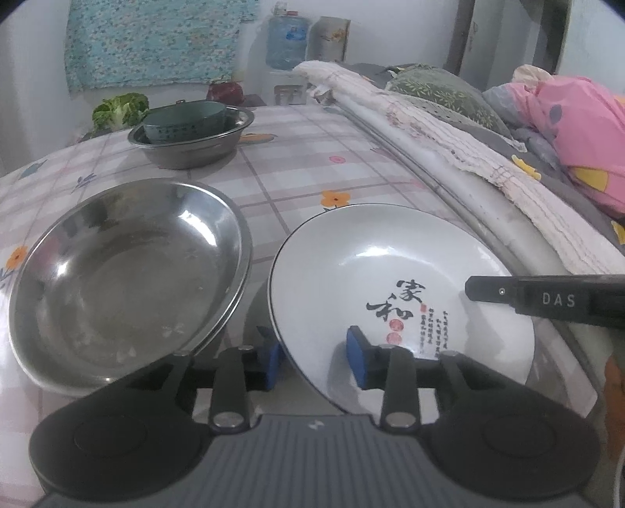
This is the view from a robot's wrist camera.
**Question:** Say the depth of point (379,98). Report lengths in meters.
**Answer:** 0.479 m

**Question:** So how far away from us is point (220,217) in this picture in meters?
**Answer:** 0.213 m

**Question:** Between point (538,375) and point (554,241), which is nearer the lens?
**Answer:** point (538,375)

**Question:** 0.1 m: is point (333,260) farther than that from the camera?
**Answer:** yes

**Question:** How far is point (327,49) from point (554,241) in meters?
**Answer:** 2.067 m

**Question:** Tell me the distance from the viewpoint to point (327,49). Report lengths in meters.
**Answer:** 1.639 m

